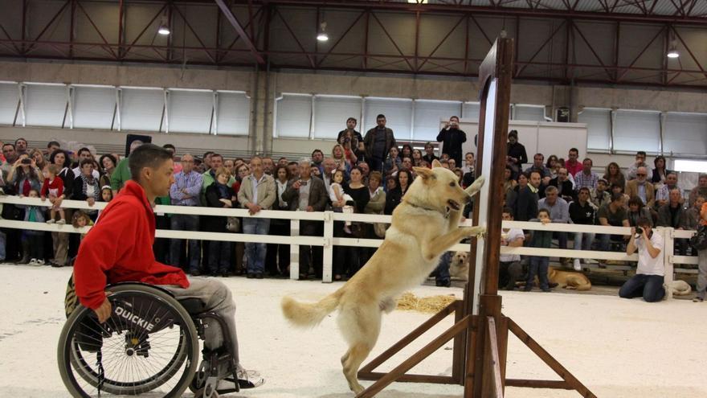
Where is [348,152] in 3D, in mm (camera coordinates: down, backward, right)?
(-850, -10523, -95)

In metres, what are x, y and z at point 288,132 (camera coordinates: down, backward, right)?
(-2.20, -19.05, -2.13)

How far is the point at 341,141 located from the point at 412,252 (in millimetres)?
6972

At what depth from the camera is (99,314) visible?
2.92 m

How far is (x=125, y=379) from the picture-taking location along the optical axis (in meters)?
3.60

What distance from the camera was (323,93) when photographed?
18.7 meters

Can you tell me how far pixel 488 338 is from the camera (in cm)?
337

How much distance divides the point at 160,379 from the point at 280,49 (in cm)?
1654

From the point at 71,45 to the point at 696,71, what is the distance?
1936cm

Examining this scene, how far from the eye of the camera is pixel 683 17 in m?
17.2

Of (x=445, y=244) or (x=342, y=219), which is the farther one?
(x=342, y=219)

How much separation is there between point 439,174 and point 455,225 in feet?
1.22

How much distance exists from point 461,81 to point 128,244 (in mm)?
16563

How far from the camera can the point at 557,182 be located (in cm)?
1063

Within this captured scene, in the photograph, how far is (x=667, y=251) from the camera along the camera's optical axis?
27.2ft

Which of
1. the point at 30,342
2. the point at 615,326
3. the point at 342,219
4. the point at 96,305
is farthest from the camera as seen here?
the point at 342,219

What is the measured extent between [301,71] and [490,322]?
16345mm

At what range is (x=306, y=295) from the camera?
3996 mm

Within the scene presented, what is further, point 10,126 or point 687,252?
point 10,126

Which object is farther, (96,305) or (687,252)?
(687,252)

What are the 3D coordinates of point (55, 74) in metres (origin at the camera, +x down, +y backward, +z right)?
(-4.08, -18.89, -9.75)

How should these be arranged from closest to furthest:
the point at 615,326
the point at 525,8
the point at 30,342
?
the point at 30,342, the point at 615,326, the point at 525,8

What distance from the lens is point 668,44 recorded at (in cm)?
1797
